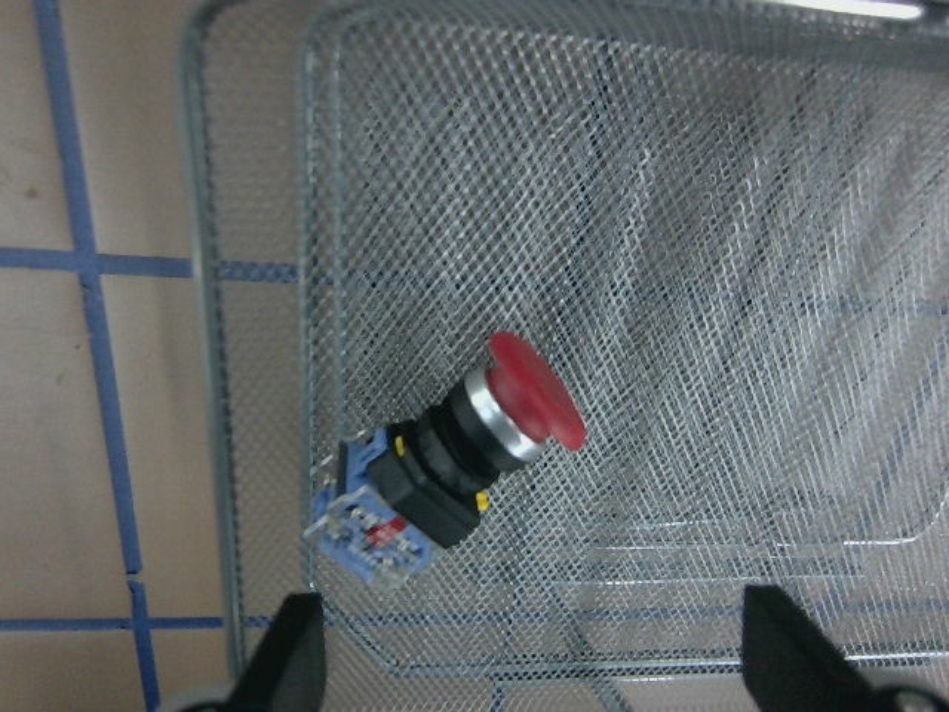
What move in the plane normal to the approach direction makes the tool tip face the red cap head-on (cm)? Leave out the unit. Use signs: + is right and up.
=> 0.3, 4.2
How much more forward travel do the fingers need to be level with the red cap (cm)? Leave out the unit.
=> 4.7
